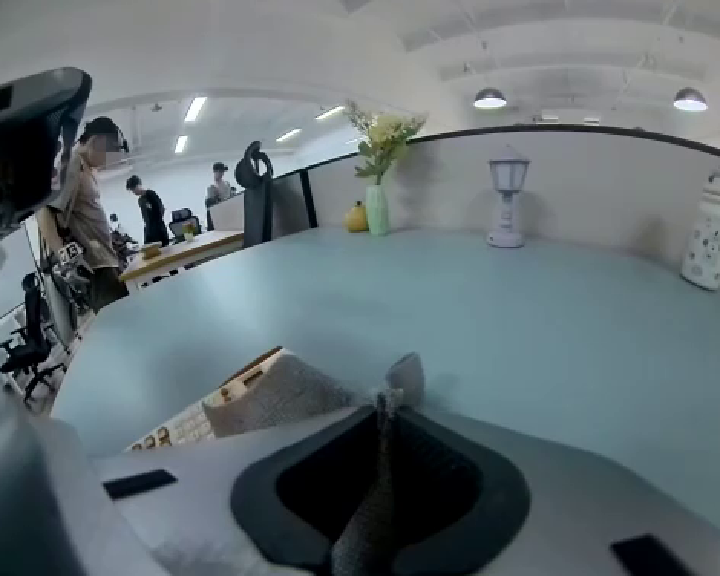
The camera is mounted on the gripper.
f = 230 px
Using depth, how far is the spot at pixel <422, 302> from the spot at pixel <322, 157>? about 581.1cm
How far into the scene is the spot at pixel <558, 406>, counting from the camera? about 9.9cm
Locate the cloth and estimate the distance from the camera (centimeters). It may not be in the frame, in which case answer "None". <274, 394>, 13.7cm
